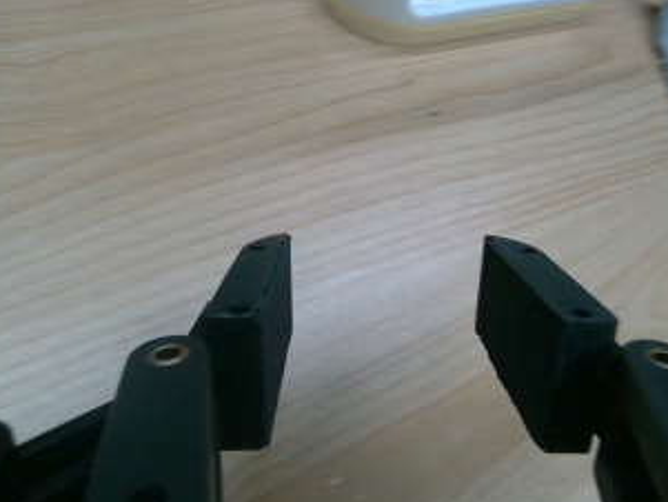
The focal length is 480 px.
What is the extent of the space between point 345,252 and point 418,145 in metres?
0.061

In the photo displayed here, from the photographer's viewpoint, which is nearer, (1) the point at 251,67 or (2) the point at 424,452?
(2) the point at 424,452

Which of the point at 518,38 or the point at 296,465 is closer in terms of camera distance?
the point at 296,465

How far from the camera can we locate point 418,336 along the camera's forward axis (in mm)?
141

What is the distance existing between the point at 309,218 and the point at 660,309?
0.403 ft

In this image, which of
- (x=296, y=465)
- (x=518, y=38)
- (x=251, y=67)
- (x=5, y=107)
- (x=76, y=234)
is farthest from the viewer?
(x=518, y=38)

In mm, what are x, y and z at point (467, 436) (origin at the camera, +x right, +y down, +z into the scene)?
(35, 49, 127)

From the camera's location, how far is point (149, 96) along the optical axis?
177 mm

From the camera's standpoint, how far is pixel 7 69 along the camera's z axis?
0.172 metres

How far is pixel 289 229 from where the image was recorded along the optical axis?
0.154 m

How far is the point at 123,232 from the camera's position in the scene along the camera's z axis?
14.3 cm

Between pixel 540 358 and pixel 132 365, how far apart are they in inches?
2.43

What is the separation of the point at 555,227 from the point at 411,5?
0.378 ft

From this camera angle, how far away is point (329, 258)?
151 mm

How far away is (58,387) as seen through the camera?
11.7 cm

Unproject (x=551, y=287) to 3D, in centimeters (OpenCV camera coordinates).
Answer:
(3.6, 0.6, 7.9)

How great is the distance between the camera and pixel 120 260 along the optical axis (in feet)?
0.452

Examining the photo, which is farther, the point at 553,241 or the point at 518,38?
the point at 518,38

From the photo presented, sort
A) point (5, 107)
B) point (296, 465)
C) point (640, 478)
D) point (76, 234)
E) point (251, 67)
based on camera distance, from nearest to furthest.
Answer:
point (640, 478) → point (296, 465) → point (76, 234) → point (5, 107) → point (251, 67)

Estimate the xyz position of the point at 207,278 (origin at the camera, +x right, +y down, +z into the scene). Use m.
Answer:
(-0.036, 0.008, 0.140)

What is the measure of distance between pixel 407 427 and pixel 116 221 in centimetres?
10.3

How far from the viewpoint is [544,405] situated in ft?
0.249

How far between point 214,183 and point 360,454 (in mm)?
95
